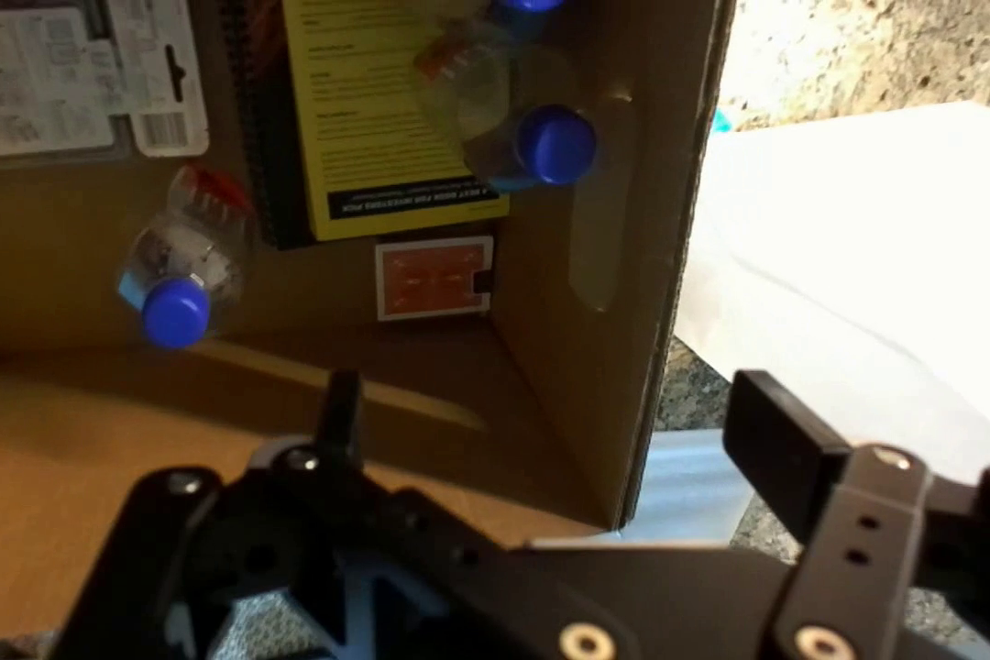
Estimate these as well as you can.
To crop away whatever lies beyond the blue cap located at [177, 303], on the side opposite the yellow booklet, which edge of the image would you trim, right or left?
Left
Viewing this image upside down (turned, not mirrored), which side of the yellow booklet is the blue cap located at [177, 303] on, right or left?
Right
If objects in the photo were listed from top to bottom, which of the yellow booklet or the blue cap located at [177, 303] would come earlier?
The yellow booklet
